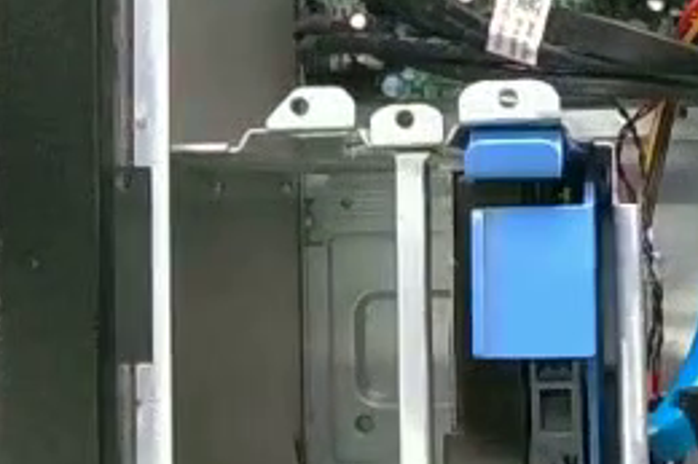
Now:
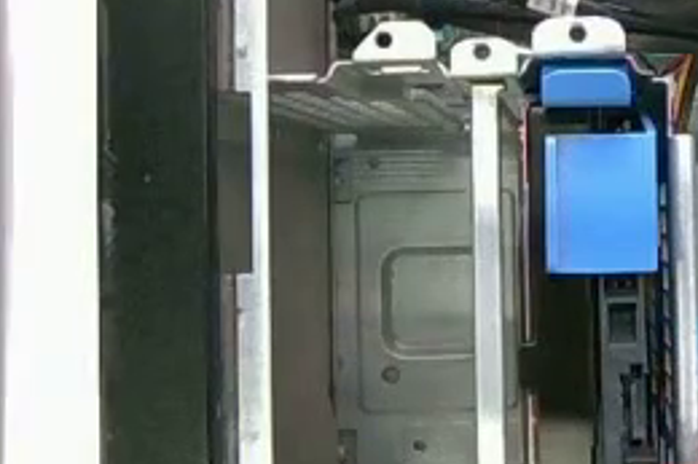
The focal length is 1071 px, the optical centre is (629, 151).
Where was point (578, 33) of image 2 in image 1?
[509, 98]
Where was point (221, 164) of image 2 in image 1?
[117, 245]
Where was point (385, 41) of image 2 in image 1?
[301, 108]
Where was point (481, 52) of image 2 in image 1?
[404, 119]
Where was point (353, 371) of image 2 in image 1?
[324, 419]
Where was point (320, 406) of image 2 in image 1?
[285, 460]
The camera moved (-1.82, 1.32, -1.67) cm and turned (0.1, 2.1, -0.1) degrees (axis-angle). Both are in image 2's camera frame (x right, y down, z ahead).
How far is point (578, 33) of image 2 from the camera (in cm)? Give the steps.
In image 1: (509, 98)
Lens distortion: small
With the camera's turn undone = (509, 98) rotated by (-0.1, -2.1, 0.1) degrees = (469, 99)
Disparity in x = 469 − 578 = -109 px
Pixels from centre = 469 − 629 = -160 px
Depth = (focal length × move right − pixels from centre × move ahead) / disparity = (1071 × (-1.82) − (-160) × (-1.67)) / (-109) = (-1949.22 − 267.2) / (-109) = -2216.42 / (-109) = 20.3 cm
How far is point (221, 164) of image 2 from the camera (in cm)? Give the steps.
In image 1: (117, 245)
Lens distortion: small
With the camera's turn undone = (117, 245) rotated by (-0.1, -2.1, 0.1) degrees = (68, 248)
Disparity in x = 68 − 221 = -153 px
Pixels from centre = 68 − 629 = -561 px
Depth = (focal length × move right − pixels from centre × move ahead) / disparity = (1071 × (-1.82) − (-561) × (-1.67)) / (-153) = (-1949.22 − 936.87) / (-153) = -2886.09 / (-153) = 18.9 cm
